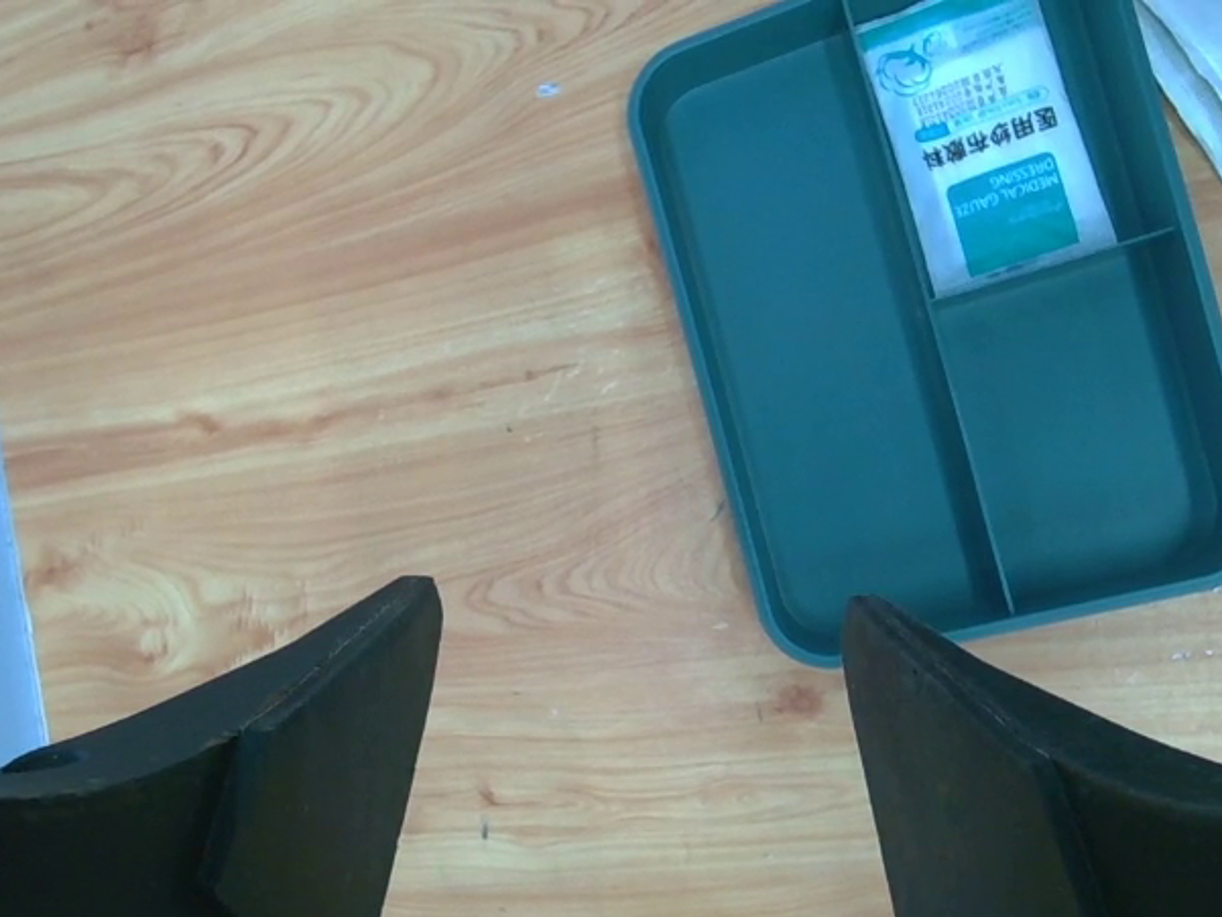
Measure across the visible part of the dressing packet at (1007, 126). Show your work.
Real size ≈ 5.7 cm
Endpoints: (896, 161), (1069, 107)
Size in pixels = √((1069 − 896)² + (161 − 107)²) = 181 px
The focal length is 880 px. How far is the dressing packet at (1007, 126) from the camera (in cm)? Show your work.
Distance = focal length × real size / size in pixels = 880 × 5.7 / 181 = 27.7 cm
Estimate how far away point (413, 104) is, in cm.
34.4
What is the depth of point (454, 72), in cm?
34.0
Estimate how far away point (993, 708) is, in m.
0.09
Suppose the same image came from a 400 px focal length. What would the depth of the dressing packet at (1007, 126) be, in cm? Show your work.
Distance = focal length × real size / size in pixels = 400 × 5.7 / 181 = 12.6 cm
